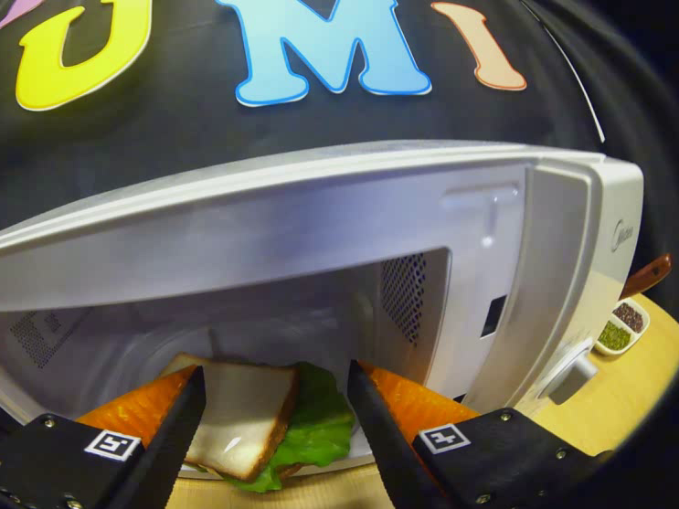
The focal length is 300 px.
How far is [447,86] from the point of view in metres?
0.434

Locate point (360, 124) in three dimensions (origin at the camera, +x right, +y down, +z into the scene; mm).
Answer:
(42, -224, 412)

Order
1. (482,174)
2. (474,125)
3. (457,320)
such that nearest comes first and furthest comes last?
(482,174), (457,320), (474,125)

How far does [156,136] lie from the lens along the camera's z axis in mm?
322

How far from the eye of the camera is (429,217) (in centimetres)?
7.9

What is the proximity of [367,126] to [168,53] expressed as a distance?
1.111ft

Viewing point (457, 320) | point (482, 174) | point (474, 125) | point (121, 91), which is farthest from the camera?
point (474, 125)

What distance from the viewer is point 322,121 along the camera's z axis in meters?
0.393

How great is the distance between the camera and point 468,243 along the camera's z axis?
89 mm

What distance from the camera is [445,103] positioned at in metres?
0.443

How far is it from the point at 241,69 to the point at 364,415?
46.9 centimetres

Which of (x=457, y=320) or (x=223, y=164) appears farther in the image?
(x=223, y=164)

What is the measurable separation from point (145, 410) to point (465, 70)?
68.6cm

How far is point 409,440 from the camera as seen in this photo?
0.080m

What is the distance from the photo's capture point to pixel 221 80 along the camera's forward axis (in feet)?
1.073

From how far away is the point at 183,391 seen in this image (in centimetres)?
10.6

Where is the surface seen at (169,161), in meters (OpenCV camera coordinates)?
(-0.232, -0.151, 0.340)

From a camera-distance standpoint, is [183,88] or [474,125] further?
[474,125]

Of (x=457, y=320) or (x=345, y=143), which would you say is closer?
(x=457, y=320)

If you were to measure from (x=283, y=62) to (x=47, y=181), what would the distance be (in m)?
0.438

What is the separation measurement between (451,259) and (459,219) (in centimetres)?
1.5

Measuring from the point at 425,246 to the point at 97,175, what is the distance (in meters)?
0.452

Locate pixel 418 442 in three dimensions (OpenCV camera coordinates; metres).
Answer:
(0.030, 0.068, 0.075)
